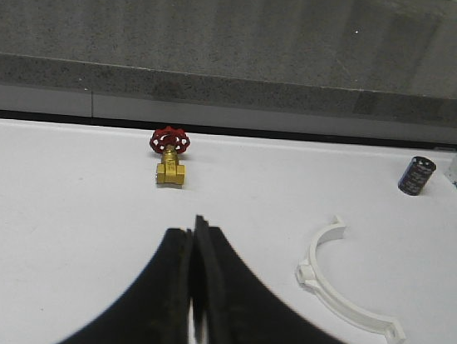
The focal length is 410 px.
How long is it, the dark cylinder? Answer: The longest visible dimension of the dark cylinder is 5.3 centimeters.
